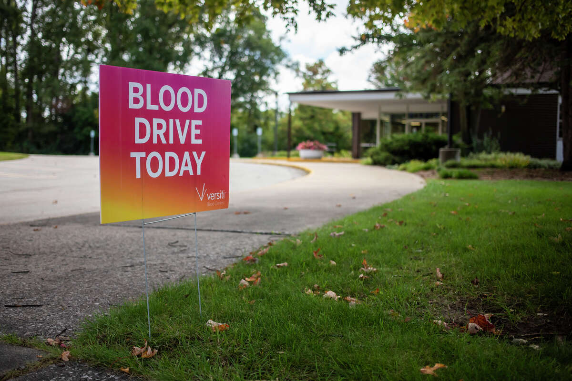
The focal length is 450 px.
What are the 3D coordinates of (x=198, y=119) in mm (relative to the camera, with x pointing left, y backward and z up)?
(575, -2938, 466)

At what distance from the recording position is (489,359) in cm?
236

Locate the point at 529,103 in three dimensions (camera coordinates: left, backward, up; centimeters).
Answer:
(-1212, -2231, 432)

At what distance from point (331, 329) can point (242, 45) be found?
4599cm

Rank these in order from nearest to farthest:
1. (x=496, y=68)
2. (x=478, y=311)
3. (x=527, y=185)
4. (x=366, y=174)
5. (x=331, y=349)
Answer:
1. (x=331, y=349)
2. (x=478, y=311)
3. (x=527, y=185)
4. (x=496, y=68)
5. (x=366, y=174)

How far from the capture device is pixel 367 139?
31.0 metres

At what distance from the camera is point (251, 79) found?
45906 millimetres

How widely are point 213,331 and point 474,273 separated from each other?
7.27ft

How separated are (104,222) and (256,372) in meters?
1.17

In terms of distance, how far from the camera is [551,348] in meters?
2.44

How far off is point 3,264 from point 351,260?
3.35 m

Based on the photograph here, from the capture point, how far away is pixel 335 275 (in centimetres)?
382

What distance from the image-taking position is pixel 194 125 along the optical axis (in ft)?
9.57

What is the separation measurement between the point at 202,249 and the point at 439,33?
10561mm

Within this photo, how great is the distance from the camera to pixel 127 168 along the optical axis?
2.64 metres

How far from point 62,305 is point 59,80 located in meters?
45.7

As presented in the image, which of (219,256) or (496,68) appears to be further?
(496,68)

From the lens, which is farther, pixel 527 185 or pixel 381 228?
pixel 527 185

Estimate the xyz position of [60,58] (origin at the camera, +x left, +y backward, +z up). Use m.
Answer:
(22.64, -45.03, 13.27)

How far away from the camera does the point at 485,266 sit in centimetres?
376

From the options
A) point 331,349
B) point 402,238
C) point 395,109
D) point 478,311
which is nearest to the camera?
point 331,349

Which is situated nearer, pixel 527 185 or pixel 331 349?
pixel 331 349

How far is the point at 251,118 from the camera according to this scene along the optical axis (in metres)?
48.9
